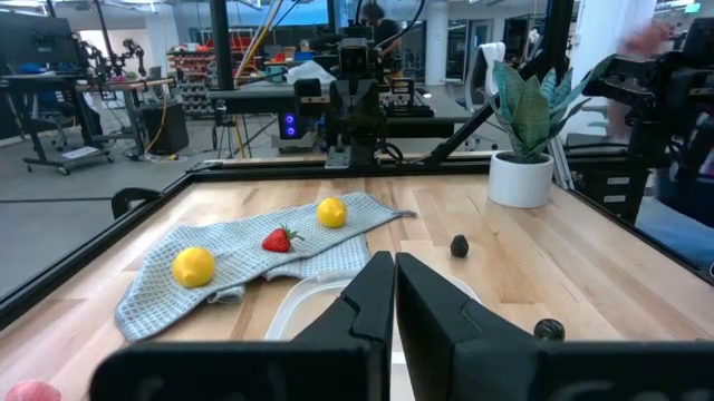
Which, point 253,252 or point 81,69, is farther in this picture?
point 81,69

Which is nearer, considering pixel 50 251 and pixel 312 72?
pixel 312 72

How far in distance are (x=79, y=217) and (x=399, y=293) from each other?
3.09 metres

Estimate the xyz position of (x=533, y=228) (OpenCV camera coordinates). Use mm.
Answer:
(258, 37, 536)

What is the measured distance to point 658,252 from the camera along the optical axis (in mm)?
468

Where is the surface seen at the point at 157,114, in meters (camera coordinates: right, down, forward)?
(-2.020, -0.897, 3.580)

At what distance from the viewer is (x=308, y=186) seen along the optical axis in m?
0.73

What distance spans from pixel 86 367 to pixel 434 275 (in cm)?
34.5

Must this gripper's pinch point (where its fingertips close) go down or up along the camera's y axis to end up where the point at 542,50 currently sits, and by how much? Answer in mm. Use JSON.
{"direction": "up", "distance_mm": 321}

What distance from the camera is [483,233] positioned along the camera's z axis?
1.732 ft

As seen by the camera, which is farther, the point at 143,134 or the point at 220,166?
the point at 143,134

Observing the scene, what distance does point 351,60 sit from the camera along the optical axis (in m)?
0.58

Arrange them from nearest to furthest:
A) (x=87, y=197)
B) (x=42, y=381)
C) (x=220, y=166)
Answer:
(x=42, y=381)
(x=220, y=166)
(x=87, y=197)

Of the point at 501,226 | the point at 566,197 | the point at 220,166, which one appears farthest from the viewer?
the point at 220,166

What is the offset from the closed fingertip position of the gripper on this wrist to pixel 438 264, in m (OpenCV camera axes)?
(0.088, 0.057, 0.342)

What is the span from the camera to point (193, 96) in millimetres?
4416

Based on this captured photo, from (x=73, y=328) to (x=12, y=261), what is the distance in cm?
231.1

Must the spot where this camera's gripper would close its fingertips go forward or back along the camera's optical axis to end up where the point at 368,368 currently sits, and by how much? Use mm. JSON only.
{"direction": "back", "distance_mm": 74}

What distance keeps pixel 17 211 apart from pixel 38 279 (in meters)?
3.06

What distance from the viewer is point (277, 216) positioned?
570mm

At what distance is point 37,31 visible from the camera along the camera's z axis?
3.34 m

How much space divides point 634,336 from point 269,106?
3.407 feet

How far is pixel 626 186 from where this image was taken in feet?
3.14

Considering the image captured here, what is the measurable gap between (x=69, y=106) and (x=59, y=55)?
18.79 inches

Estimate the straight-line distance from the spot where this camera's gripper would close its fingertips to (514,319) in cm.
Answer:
28.9

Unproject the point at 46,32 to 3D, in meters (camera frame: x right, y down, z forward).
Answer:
(-2.955, -1.612, 3.369)

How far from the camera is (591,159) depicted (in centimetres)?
90.9
